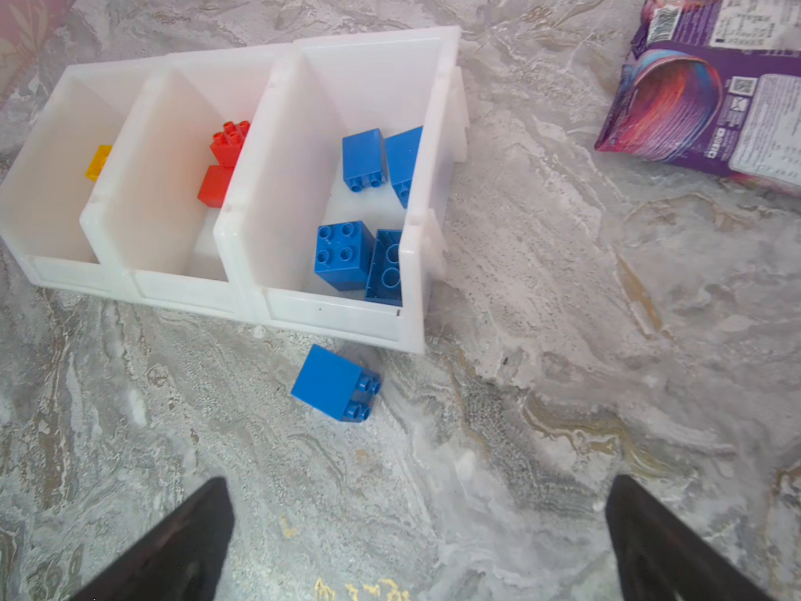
Pulling a blind down over this picture from the top, which disappears first: the studded blue brick near (403, 143) or the blue lego near (335, 386)?

The studded blue brick.

Suppose the robot is aiming for the purple snack packet near (795, 96) but is positioned above the studded blue brick near (403, 143) by mistake. To fix this, should it move right or left?

Right.

Passing an item from the spot of the studded blue brick near (403, 143) to the spot of the purple snack packet near (795, 96), which image direction does it move: left or right?

Right.

If this image loads line by line from the bottom up, which of the studded blue brick near (403, 143) or the blue lego near (335, 386) appears on screen first?

The blue lego.

